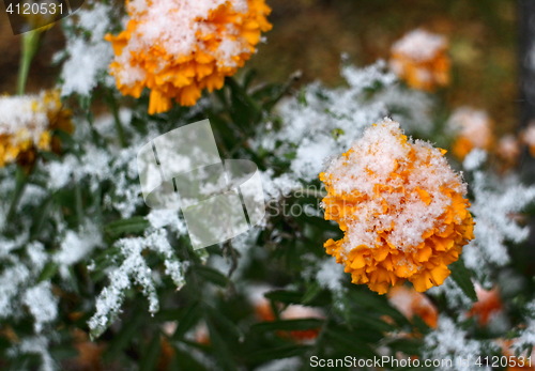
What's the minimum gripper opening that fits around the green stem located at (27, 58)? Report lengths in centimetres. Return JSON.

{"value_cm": 0.6}

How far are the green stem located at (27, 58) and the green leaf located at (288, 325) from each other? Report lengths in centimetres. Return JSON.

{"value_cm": 17.2}

